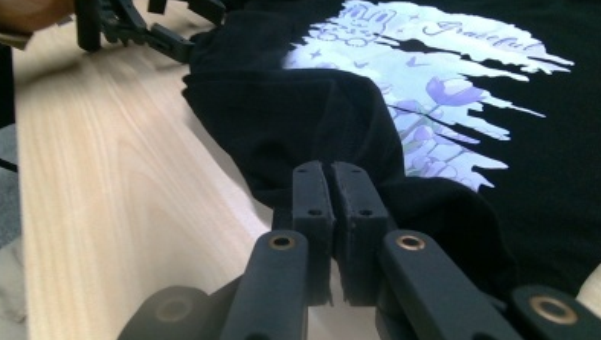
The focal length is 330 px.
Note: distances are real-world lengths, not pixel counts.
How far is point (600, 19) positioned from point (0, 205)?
169.9 cm

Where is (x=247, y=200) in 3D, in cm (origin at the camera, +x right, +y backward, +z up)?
(-2.9, -18.4, -1.7)

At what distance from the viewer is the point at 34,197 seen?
0.706 ft

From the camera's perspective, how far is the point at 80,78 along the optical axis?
0.328 m

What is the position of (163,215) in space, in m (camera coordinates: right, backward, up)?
(-0.077, -0.187, -0.026)

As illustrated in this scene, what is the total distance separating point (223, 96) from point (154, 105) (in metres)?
0.086

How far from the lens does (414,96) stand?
0.223 meters

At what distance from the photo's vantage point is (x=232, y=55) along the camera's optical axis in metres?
0.266

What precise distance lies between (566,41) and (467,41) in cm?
6.4

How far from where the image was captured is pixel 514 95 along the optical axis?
8.17 inches

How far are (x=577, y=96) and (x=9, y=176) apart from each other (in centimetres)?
178.8

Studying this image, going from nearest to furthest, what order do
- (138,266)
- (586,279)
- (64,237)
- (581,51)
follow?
1. (586,279)
2. (138,266)
3. (64,237)
4. (581,51)

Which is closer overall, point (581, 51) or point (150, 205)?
point (150, 205)

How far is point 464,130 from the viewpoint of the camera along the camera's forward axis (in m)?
0.195

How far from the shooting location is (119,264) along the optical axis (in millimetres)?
169

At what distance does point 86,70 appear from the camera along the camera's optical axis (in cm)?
33.9

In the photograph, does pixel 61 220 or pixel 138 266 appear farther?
pixel 61 220
